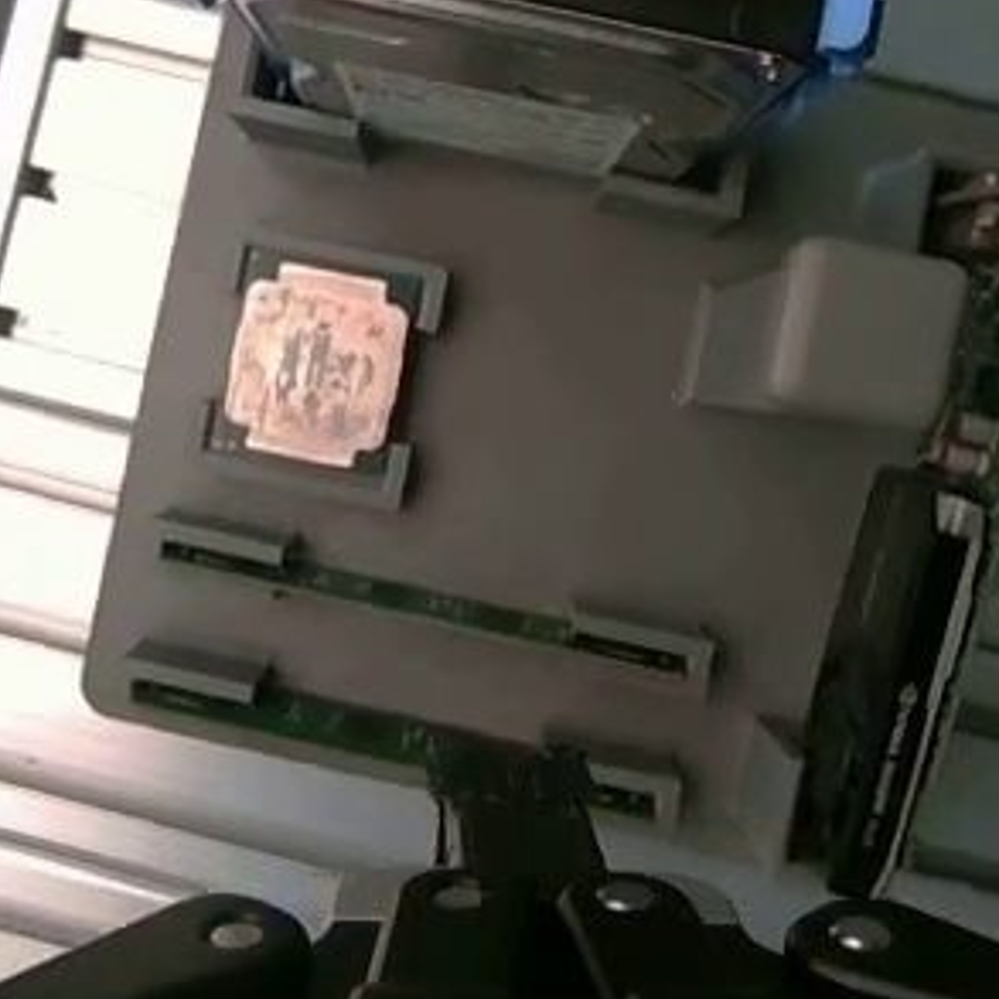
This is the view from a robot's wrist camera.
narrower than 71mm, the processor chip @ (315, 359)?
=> yes
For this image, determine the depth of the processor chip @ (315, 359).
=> 346mm
